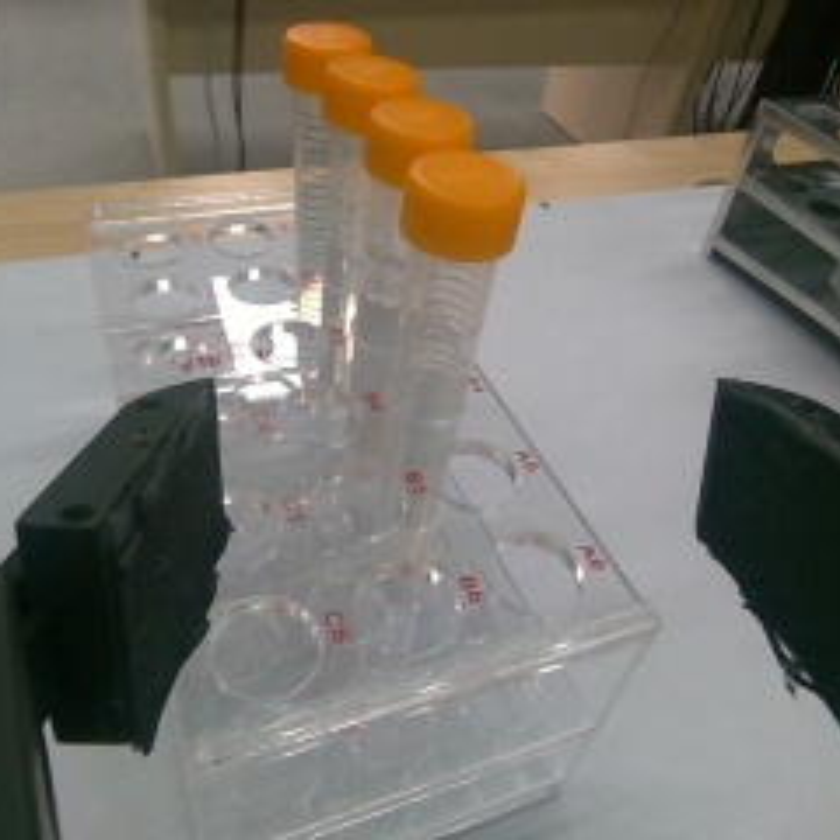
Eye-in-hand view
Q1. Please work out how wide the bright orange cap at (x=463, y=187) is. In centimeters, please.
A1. approx. 2.0 cm

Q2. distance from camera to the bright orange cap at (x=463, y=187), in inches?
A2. approx. 5.0 in

